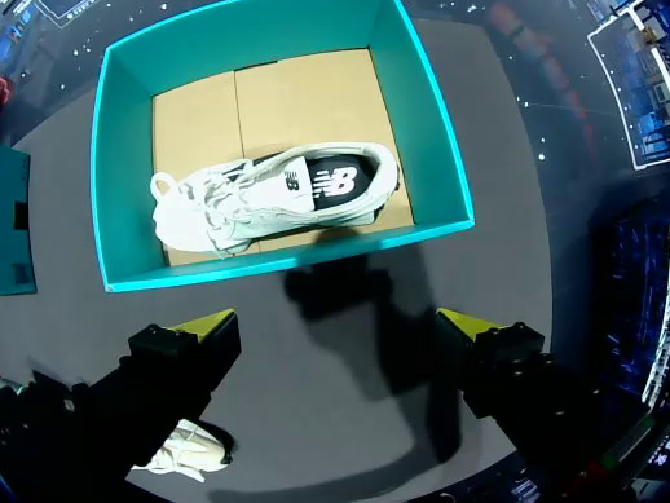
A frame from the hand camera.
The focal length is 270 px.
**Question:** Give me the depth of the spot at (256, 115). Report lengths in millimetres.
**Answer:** approximately 334 millimetres

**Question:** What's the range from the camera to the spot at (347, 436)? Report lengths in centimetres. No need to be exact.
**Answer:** approximately 38 centimetres

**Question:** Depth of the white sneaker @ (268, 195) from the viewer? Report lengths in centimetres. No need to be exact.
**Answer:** approximately 25 centimetres

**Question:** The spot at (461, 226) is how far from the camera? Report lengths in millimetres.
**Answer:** approximately 230 millimetres

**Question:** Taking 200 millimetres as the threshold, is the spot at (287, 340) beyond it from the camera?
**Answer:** yes

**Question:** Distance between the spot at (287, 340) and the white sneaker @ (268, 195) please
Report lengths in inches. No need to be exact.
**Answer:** approximately 8 inches

